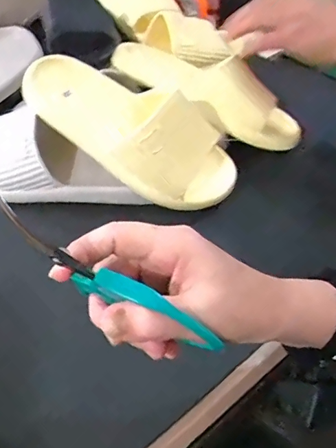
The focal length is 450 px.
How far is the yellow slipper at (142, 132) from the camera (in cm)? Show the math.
Opposite edges: (46, 55), (227, 196)
Actual span parallel to the image plane ≈ 24.0 cm
Span in pixels = √((227 - 46)² + (196 - 55)²) = 229 px
Depth = focal length · actual span / span in pixels = 450 · 24.0 / 229 = 47.2 cm
